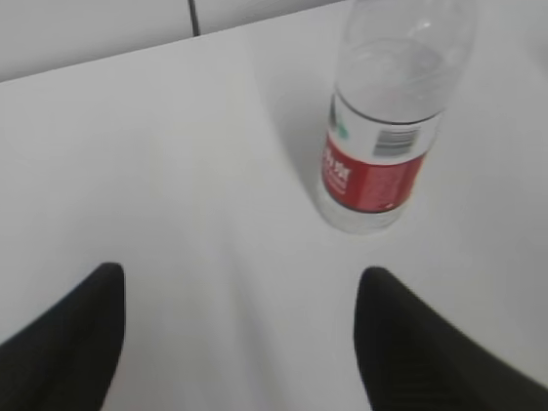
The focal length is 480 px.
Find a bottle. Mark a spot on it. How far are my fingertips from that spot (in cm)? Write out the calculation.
Where the fingertips would meet: pixel (244, 286), depth ≈ 12.0 cm
Bottle: pixel (407, 39), depth ≈ 22.2 cm
Ahead = object depth − fingertip depth = 22.2 − 12.0 = 10.2 cm
Right of the fingertips ≈ 7.7 cm
Down from the fingertips ≈ -8.7 cm
Total distance = √(ahead² + right² + down²) = √(10.2² + 7.7² + (-8.7)²) = 15.5 cm
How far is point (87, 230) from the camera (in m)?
0.363
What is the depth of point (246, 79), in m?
0.458
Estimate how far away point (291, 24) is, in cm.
50.6
